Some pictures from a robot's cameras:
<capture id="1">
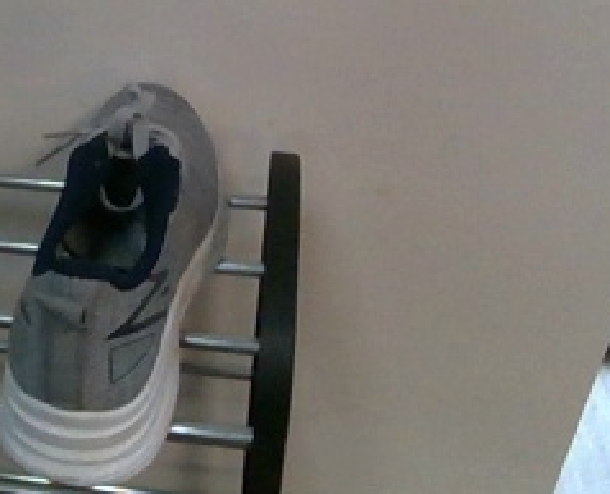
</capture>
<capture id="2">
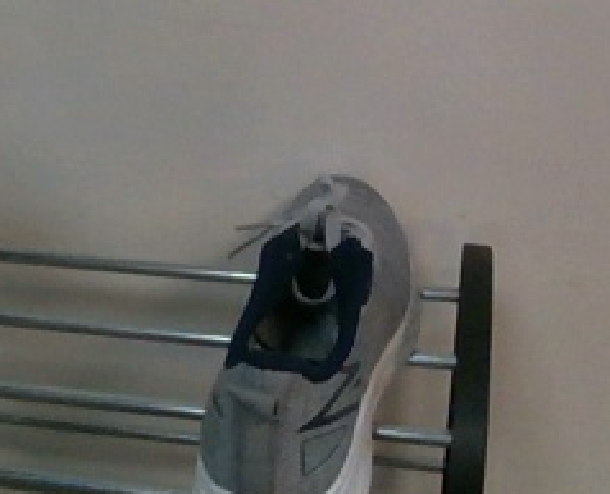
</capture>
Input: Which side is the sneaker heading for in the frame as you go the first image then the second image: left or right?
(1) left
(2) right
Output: (2)
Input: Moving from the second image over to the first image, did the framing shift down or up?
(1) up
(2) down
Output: (2)
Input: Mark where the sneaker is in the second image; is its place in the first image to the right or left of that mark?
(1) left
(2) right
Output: (1)
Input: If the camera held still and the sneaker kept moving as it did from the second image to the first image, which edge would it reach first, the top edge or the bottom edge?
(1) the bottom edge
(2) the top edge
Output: (2)
